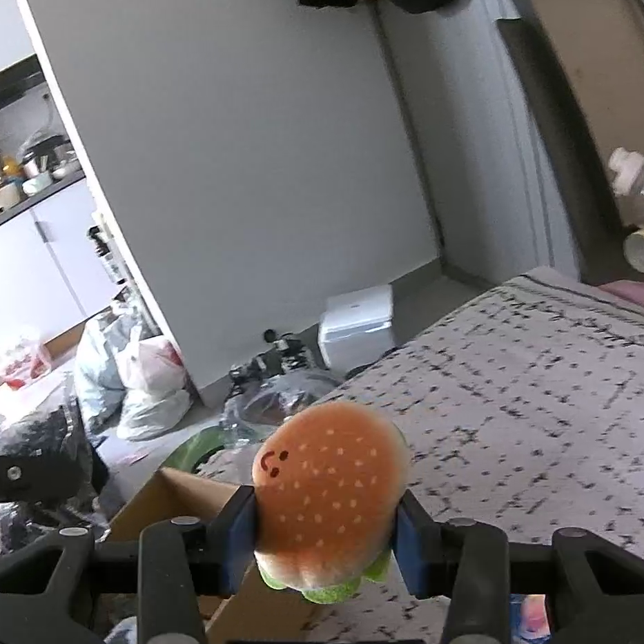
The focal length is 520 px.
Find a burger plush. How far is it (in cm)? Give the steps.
Location: (331, 473)
Opposite edges: (303, 593), (346, 402)
Apparent span = sqrt((346 - 303)^2 + (593 - 402)^2) = 196 px
Actual span ≈ 5.2 cm
Depth = focal length * actual span / apparent span = 520 * 5.2 / 196 = 13.8 cm
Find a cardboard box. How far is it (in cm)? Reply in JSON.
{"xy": [262, 613], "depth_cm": 29.5}
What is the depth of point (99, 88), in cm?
103.2
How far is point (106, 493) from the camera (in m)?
1.279
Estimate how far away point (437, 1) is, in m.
0.953
